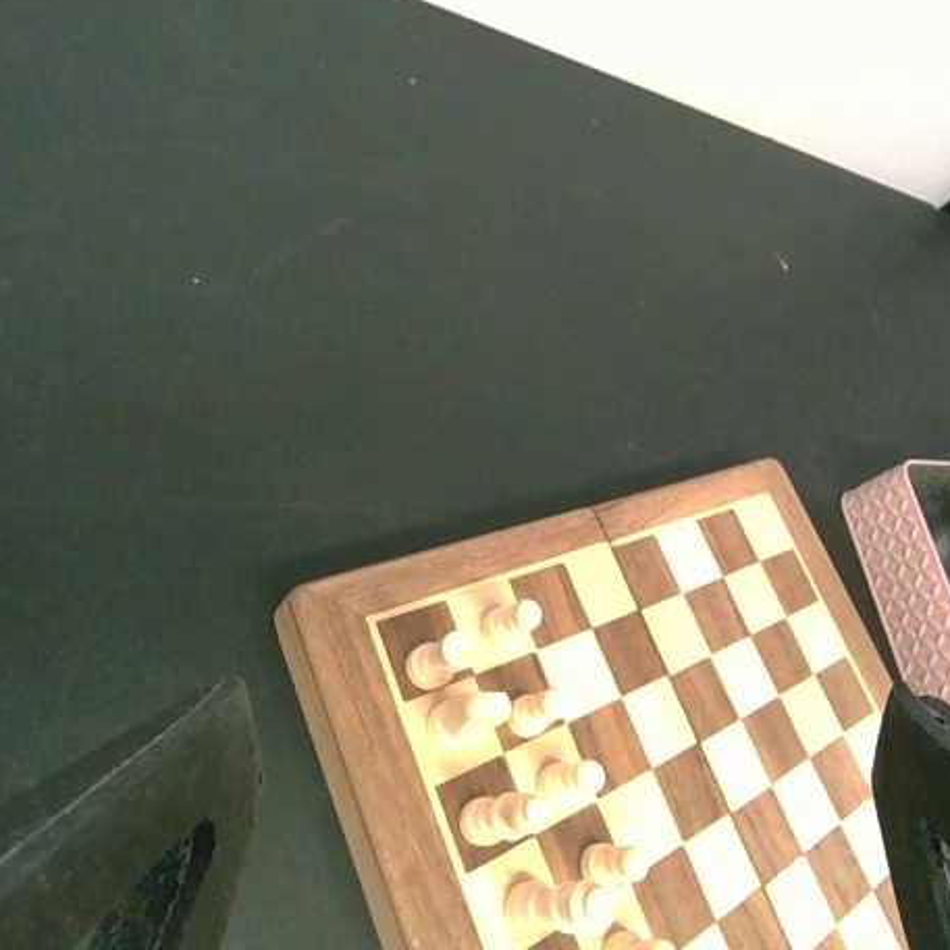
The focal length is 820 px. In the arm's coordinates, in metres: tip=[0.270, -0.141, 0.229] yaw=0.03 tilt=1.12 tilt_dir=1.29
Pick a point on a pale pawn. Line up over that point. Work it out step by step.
Pale pawn: pixel (462, 716)
Going straight down, the gripper lands at: (202, 887)
Error right in the image: about 0.061 m
Error up in the image: about 0.051 m
Image right, in the arm's axes = (cos(yaw), sin(yaw)) = (cos(0.03), sin(0.03)) = (1.000, 0.030)
Image up, in the arm's axes = (-sin(yaw), cos(yaw)) = (-0.030, 1.000)
Move = error right * image right + error up * image up = 0.061 * (1.000, 0.030) + 0.051 * (-0.030, 1.000) = (0.059, 0.053) m
Goal = tip + move = (0.270, -0.141) + (0.059, 0.053) = (0.329, -0.088) m
Distance to move = sqrt(0.059^2 + 0.053^2) = 0.079 m
Lined up already (within 0.02 m)? 0.079 >= 0.02, so no
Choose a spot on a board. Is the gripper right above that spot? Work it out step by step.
Board: pixel (707, 647)
Going straight down, the gripper lands at: (202, 887)
Error right in the image: about 0.189 m
Error up in the image: about 0.107 m
Image right, in the arm's axes = (cos(yaw), sin(yaw)) = (cos(0.03), sin(0.03)) = (1.000, 0.030)
Image up, in the arm's axes = (-sin(yaw), cos(yaw)) = (-0.030, 1.000)
Move = error right * image right + error up * image up = 0.189 * (1.000, 0.030) + 0.107 * (-0.030, 1.000) = (0.186, 0.113) m
Goal = tip + move = (0.270, -0.141) + (0.186, 0.113) = (0.456, -0.028) m
Distance to move = sqrt(0.186^2 + 0.113^2) = 0.218 m
Lined up (within 0.02 m)? 0.218 >= 0.02, so no
